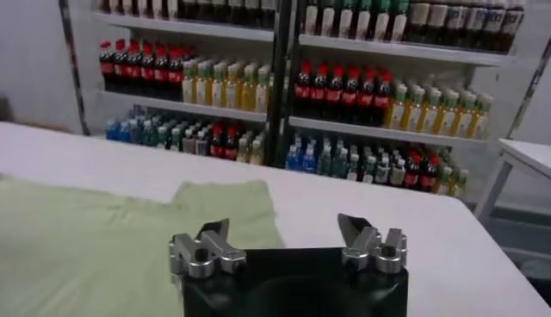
What distance separates point (25, 286) from the camera? (Unit: centimeters)
roughly 32 cm
What distance separates point (338, 90) from the camera? (Unit: centimeters)
roughly 127 cm
What distance separates point (375, 205) from the camera? (Unit: centimeters)
roughly 55 cm
